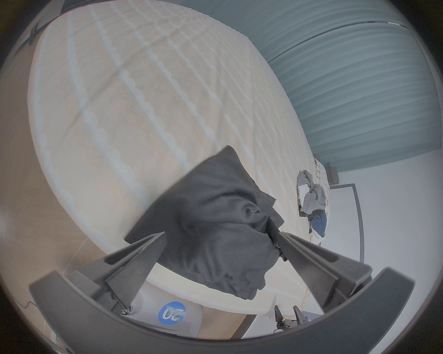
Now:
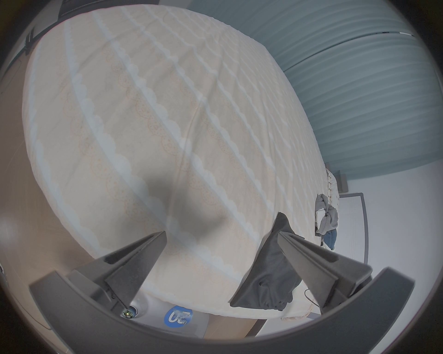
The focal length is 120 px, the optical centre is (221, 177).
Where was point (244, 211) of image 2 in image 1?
[164, 120]
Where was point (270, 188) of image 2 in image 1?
[212, 118]
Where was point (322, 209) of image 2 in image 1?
[305, 185]
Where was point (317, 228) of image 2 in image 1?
[301, 206]
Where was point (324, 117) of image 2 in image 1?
[310, 106]
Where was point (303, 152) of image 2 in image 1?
[276, 119]
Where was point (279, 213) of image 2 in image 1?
[226, 146]
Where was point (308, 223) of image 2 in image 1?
[286, 193]
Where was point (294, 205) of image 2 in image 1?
[259, 159]
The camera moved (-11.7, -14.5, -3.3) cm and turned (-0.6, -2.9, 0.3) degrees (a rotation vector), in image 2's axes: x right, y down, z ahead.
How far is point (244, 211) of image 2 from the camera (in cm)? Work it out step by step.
In image 1: (164, 120)
Lens distortion: too large to triangulate
Estimated depth ≈ 19.7 cm
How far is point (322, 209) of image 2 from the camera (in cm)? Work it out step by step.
In image 1: (305, 185)
Lens distortion: too large to triangulate
Estimated depth ≈ 51.5 cm
